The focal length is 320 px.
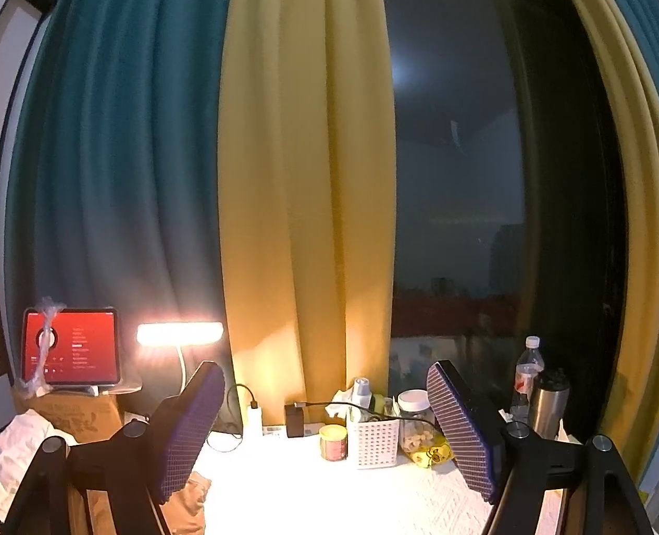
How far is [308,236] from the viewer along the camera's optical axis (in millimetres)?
594

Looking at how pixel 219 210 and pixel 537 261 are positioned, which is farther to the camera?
pixel 537 261

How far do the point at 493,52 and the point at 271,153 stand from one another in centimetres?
81.9

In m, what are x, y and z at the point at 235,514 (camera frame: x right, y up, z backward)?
(-0.153, -0.401, -0.394)

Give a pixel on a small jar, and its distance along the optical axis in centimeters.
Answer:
(332, 443), 56.2 centimeters

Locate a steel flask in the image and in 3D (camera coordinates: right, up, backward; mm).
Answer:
(548, 403), at (430, -262, -482)

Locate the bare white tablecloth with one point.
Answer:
(355, 526)

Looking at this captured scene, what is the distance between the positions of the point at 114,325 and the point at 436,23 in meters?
1.146

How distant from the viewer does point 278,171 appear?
51.8 cm

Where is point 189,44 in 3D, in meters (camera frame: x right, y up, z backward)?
(-0.283, 0.460, -0.496)

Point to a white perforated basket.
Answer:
(373, 440)

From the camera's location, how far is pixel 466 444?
0.075 meters

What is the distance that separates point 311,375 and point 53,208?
0.737m

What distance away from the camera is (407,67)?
2.287 ft

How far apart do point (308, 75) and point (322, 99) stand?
0.056 m

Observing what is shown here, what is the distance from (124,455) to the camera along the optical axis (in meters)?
0.056

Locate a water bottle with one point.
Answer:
(527, 380)

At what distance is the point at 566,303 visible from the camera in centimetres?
80.6

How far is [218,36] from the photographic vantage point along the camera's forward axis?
543 millimetres

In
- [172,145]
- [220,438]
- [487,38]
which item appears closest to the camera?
[172,145]

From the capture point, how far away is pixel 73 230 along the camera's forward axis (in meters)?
0.572
